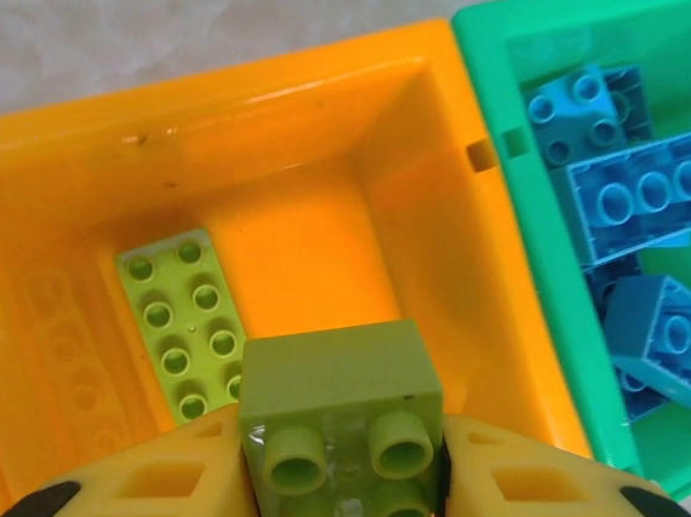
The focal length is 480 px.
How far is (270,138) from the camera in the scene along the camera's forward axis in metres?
0.130

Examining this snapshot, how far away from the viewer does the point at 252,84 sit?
0.338ft

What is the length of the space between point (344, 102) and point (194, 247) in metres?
0.077

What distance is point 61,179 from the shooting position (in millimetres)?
105

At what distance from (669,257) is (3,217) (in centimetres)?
23.9

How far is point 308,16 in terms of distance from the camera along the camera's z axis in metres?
0.187

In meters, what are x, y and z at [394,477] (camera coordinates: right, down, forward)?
(0.008, 0.034, 0.073)

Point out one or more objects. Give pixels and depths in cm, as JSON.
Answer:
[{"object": "orange plastic bin", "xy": [330, 95], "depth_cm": 11.2}, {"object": "small lime green plastic brick", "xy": [336, 385], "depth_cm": 7.5}]

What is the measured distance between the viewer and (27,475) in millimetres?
89

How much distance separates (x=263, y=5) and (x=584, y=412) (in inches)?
6.93

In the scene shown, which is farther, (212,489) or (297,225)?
(297,225)

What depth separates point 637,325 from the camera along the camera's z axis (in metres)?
0.162

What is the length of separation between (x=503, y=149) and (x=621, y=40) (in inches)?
2.78

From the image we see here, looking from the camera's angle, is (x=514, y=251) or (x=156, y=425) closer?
(x=514, y=251)

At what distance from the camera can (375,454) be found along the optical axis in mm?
71

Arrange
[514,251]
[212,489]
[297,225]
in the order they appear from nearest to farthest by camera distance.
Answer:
[212,489] < [514,251] < [297,225]

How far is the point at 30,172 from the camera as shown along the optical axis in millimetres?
96

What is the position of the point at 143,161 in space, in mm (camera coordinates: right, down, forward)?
(-48, -23, 113)
